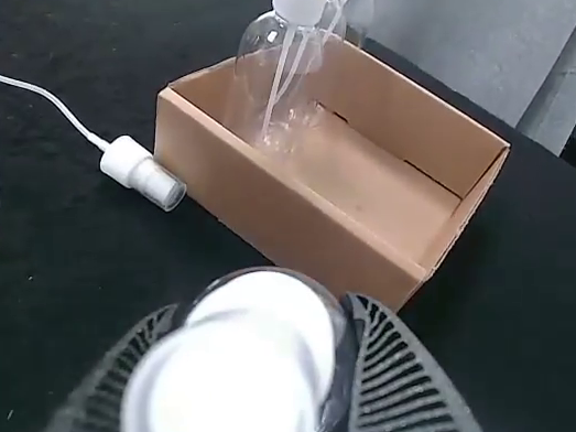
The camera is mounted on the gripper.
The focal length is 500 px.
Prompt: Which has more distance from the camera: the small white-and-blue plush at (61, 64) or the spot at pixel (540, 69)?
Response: Not in this picture.

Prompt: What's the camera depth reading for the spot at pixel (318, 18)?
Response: 8.9 inches.

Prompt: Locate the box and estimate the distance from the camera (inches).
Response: (348, 189), 12.1 inches

